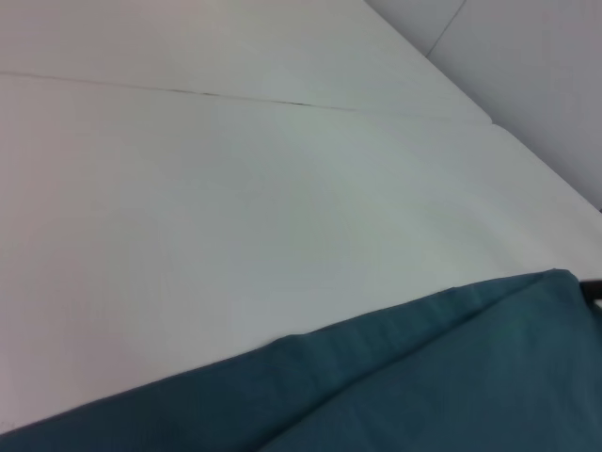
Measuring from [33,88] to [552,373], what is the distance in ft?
1.294

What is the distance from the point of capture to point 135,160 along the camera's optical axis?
36.2 cm

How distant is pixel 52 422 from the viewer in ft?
0.709

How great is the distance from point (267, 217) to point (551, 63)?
0.679 metres

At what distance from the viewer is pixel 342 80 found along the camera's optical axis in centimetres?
68.4

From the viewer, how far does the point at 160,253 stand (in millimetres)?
311

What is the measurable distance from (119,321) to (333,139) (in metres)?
0.325

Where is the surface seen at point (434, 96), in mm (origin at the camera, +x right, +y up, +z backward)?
(201, 193, -831)

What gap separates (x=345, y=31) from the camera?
849mm

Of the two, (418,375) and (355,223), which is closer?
(418,375)

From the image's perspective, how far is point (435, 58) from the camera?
3.281ft

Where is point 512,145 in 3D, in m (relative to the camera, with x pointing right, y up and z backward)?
(0.319, 0.125, -0.848)

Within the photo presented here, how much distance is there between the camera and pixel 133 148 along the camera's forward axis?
0.370 m

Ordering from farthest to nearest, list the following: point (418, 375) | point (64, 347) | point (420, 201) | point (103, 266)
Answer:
1. point (420, 201)
2. point (418, 375)
3. point (103, 266)
4. point (64, 347)

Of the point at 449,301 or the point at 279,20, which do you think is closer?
the point at 449,301

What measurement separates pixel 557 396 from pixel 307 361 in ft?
0.631

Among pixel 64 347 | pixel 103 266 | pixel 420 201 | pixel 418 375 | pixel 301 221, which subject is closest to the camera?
pixel 64 347

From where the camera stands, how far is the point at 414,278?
427 mm

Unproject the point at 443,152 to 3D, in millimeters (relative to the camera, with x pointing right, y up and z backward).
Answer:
(175, 92, -676)

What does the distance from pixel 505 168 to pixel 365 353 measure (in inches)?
19.94

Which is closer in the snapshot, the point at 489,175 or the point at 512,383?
the point at 512,383

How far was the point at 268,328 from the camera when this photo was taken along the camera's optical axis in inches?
12.22

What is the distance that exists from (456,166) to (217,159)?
0.349m
